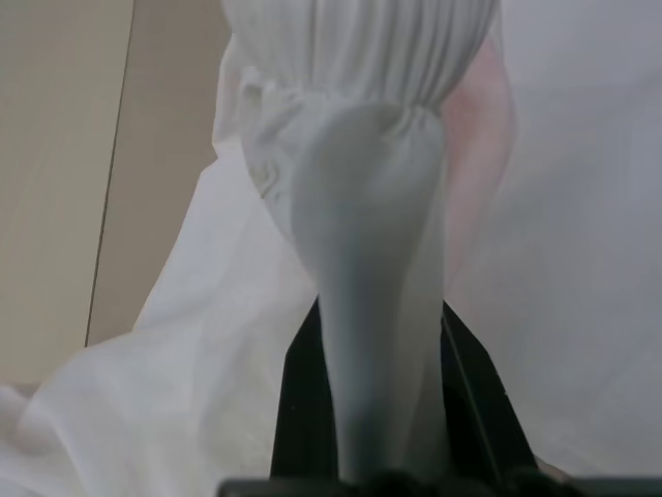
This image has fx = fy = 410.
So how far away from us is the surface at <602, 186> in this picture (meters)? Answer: Roughly 0.155 meters from the viewpoint.
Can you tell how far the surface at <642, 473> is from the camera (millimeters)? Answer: Close to 126 millimeters.
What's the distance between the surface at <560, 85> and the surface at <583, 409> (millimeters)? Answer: Close to 131 millimeters.
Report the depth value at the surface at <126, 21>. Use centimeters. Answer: Estimated at 33.0 centimeters.
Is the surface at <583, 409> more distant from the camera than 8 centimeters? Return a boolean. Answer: true
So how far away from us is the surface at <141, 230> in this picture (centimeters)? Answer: Its depth is about 24.7 centimeters.
